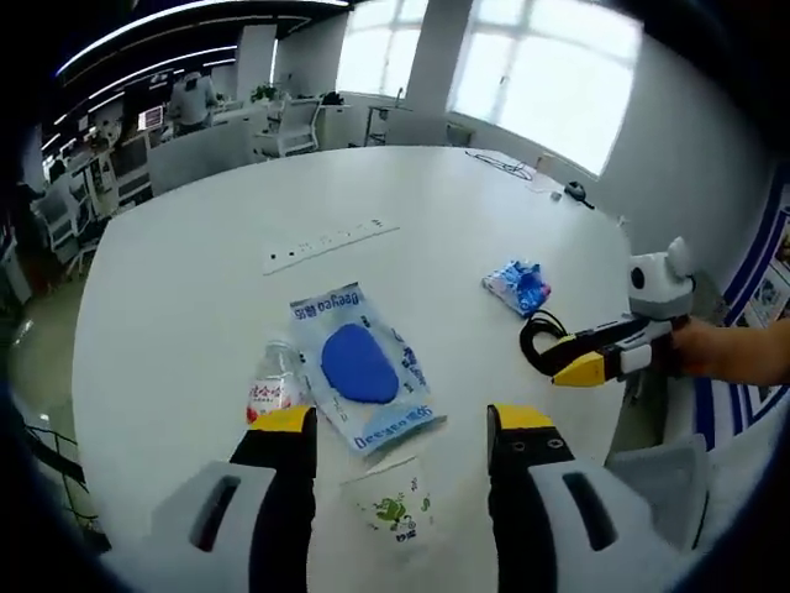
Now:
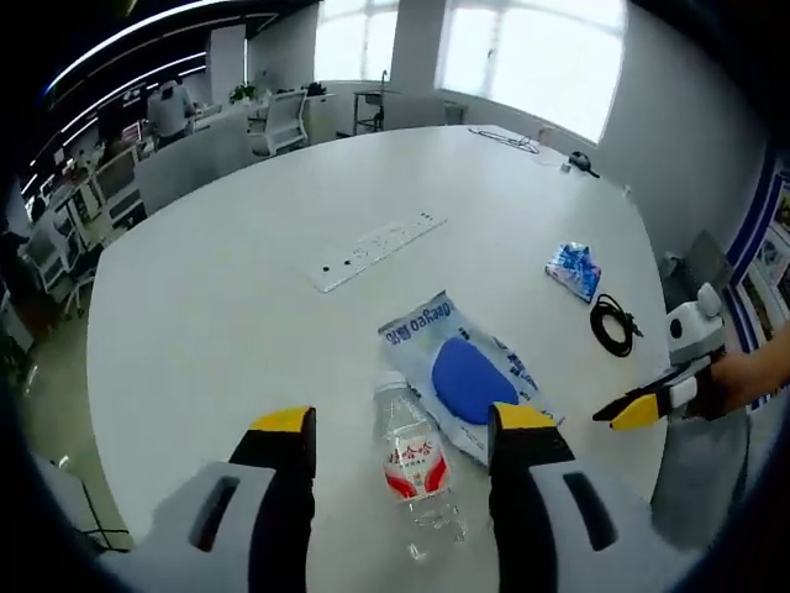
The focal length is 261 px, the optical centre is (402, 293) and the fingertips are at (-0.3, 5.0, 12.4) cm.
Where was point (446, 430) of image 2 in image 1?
[316, 394]
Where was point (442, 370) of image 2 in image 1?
[333, 346]
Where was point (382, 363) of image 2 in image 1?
[284, 332]
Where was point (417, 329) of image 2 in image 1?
[322, 310]
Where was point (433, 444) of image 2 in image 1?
[285, 391]
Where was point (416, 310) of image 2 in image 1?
[326, 294]
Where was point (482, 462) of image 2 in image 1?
[341, 432]
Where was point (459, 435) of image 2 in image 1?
[328, 402]
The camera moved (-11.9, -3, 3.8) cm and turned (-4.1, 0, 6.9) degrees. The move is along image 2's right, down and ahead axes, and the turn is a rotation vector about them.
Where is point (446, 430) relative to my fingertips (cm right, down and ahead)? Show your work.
Match in image 1: (316, 394)
Lens distortion: too large to triangulate
Depth by eye ~ 21.8 cm
Right of the camera ~ 4.1 cm
Down from the camera ~ 12.8 cm
Offset = (right, down, depth) - fingertips = (4.1, 12.8, 21.8) - (-0.3, 5.0, 12.4) = (4.4, 7.8, 9.4) cm
Between the fingers? no
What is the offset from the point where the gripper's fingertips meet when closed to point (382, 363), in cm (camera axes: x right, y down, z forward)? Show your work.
Match in image 1: (284, 332)
Lens distortion: too large to triangulate
Depth by eye ~ 27.7 cm
Right of the camera ~ -2.2 cm
Down from the camera ~ 7.6 cm
Offset = (right, down, depth) - fingertips = (-2.2, 7.6, 27.7) - (-0.3, 5.0, 12.4) = (-1.9, 2.6, 15.3) cm
Between the fingers? no
